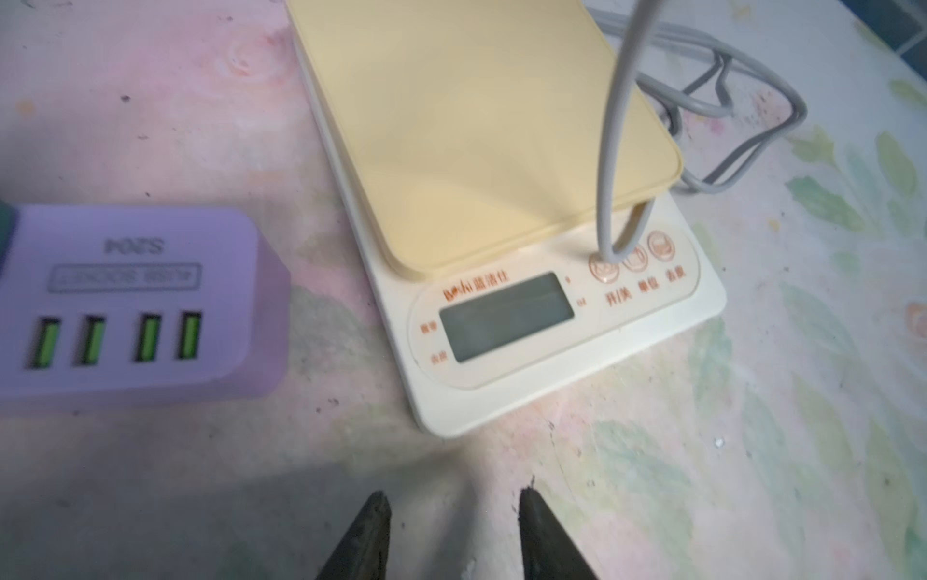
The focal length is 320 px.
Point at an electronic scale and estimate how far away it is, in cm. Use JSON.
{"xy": [458, 93], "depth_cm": 11.9}
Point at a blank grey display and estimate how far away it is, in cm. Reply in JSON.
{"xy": [513, 312], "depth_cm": 11.0}
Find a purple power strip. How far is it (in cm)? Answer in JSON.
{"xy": [178, 274], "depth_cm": 8.7}
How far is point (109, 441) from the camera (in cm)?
9.6
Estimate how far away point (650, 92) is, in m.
0.182
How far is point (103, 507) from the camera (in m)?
0.091
